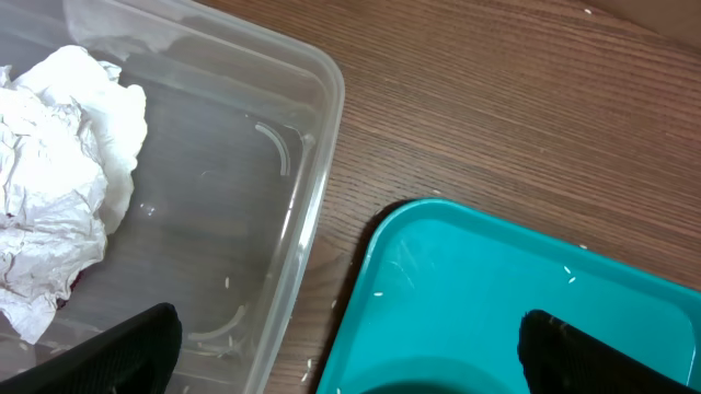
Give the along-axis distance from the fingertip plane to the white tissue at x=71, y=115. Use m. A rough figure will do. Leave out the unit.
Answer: 0.11
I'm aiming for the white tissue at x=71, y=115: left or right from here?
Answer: left
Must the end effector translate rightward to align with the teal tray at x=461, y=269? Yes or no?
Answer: yes
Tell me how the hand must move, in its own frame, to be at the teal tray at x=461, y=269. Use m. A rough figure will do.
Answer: right 0.08, then down 0.09, then forward 0.14
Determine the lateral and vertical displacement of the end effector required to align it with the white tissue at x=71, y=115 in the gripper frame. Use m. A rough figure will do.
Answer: left 0.15, then up 0.03
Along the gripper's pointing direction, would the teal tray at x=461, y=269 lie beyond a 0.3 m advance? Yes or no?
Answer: no
